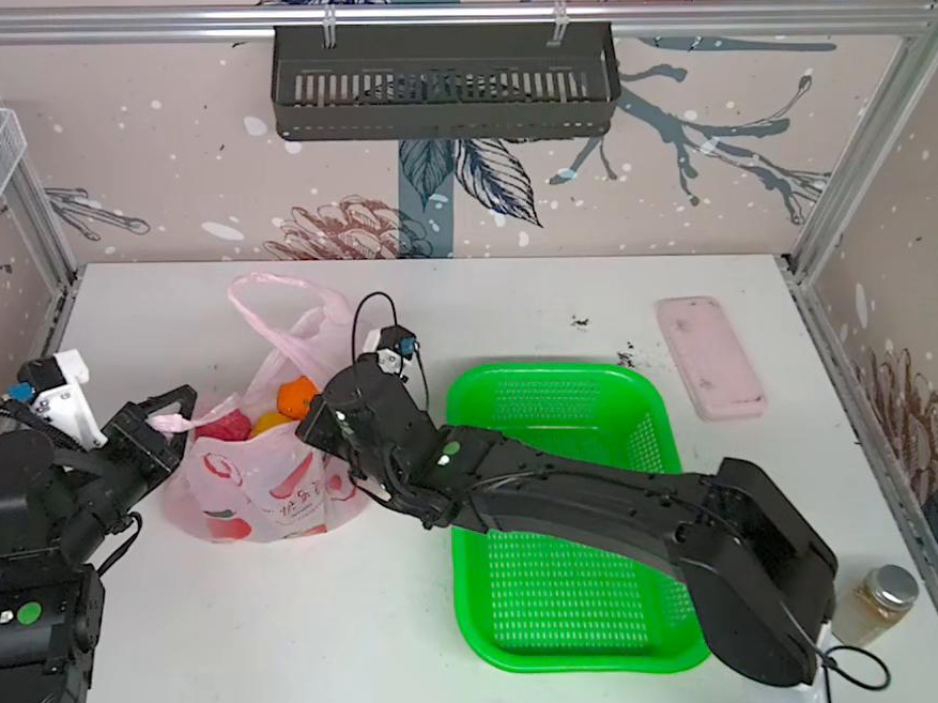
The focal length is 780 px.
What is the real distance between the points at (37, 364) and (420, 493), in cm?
33.6
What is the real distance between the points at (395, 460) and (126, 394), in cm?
56.6
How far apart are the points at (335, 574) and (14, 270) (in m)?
0.672
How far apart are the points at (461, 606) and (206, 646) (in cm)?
31.3
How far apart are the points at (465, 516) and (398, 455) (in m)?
0.076
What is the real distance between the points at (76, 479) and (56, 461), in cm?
6.7
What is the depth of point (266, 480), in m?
0.819
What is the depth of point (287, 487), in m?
0.828
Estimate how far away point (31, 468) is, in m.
0.534
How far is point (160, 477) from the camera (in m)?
0.641
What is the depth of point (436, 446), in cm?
69.7
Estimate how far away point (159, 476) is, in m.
0.641
